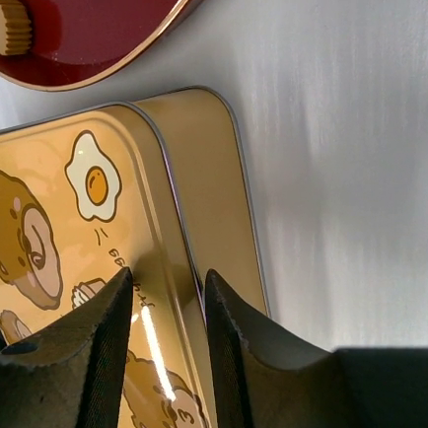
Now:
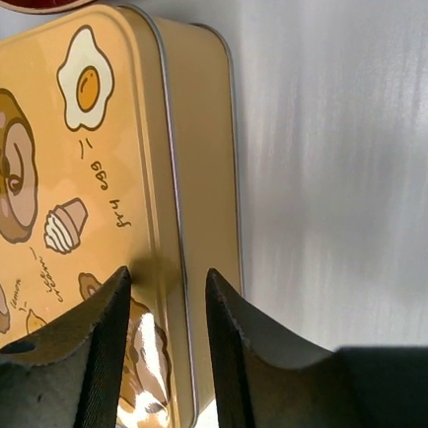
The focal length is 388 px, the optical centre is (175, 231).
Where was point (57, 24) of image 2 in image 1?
[59, 125]
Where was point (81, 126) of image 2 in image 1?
[94, 217]
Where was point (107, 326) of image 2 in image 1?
on the gripper
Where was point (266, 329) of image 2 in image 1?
on the gripper
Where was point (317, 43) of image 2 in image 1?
[314, 105]
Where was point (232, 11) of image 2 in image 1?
[226, 72]
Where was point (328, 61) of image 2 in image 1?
[327, 122]
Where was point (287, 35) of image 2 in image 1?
[283, 96]
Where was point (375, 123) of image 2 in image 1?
[380, 183]
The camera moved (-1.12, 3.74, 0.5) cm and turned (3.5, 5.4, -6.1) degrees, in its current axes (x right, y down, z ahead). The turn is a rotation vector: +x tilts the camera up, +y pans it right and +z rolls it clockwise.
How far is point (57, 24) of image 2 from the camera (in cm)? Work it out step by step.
Match in image 1: (59, 125)
Lens distortion: small
With the camera's turn undone = (59, 125) rotated by (-3.5, -5.4, 6.1) degrees = (31, 133)
Disparity in y = 133 - 24 = 109 px
Pixels from centre = 133 - 231 = -98 px
Depth = (focal length * move down - pixels from centre * move ahead) / disparity = (388 * 3.74 - (-98) * 0.5) / 109 = (1451.12 - (-49)) / 109 = 1500.12 / 109 = 13.8 cm
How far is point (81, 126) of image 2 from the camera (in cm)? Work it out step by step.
Match in image 1: (94, 217)
Lens distortion: small
With the camera's turn undone = (94, 217) rotated by (-3.5, -5.4, 6.1) degrees = (56, 230)
Disparity in y = 230 - 126 = 104 px
Pixels from centre = 230 - 231 = -1 px
Depth = (focal length * move down - pixels from centre * move ahead) / disparity = (388 * 3.74 - (-1) * 0.5) / 104 = (1451.12 - (-0.5)) / 104 = 1451.62 / 104 = 14.0 cm
